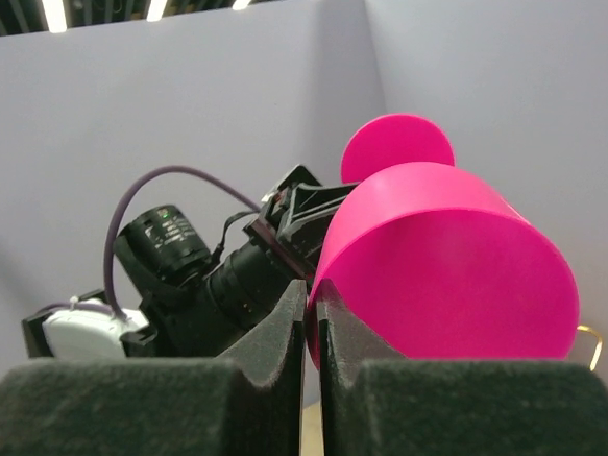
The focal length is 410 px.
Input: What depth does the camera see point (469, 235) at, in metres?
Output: Approx. 0.171m.
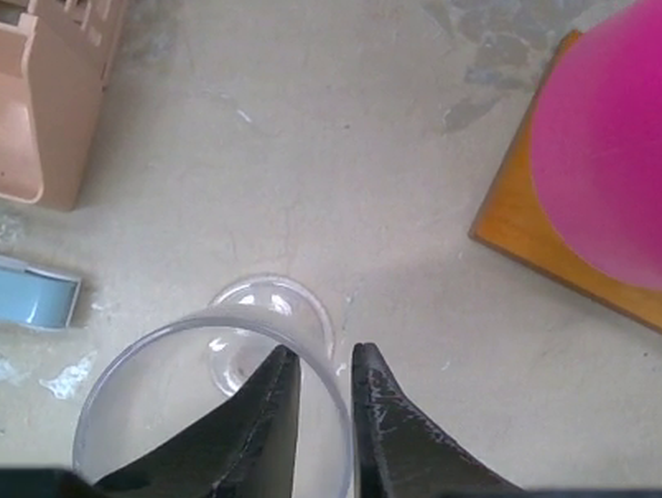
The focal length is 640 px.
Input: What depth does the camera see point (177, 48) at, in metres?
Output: Approx. 0.336m.
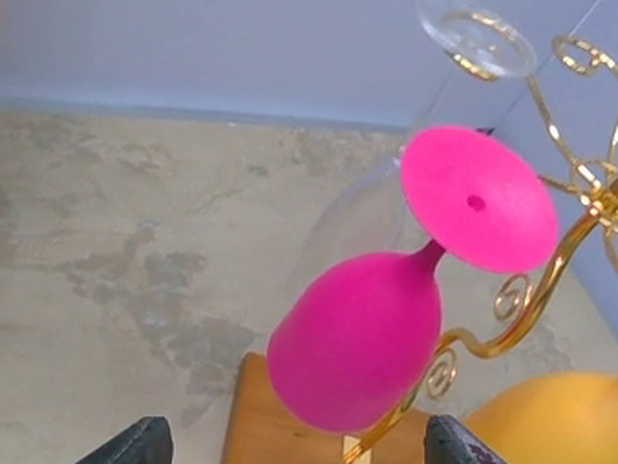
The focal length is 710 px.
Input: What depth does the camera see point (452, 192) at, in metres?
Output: Approx. 0.295m.
